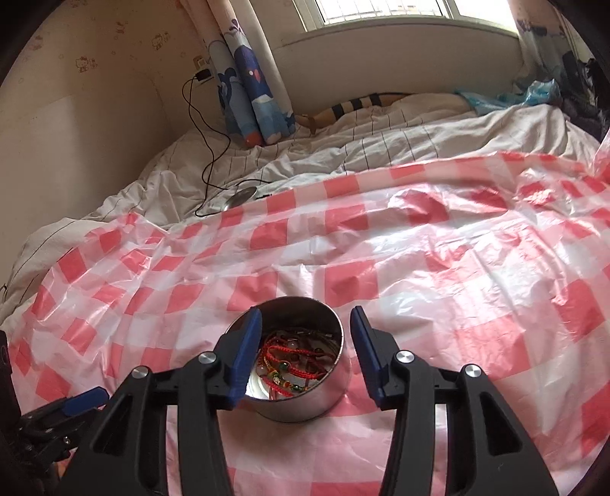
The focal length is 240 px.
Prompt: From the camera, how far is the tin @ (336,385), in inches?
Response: About 5.7 in

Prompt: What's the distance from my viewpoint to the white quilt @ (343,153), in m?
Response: About 0.546 m

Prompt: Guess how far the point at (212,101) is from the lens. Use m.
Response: About 0.789 m

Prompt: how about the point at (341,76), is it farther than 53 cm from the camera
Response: Yep

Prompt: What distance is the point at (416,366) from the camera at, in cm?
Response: About 6.8 cm

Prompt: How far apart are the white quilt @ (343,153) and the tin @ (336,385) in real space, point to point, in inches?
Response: About 21.1 in

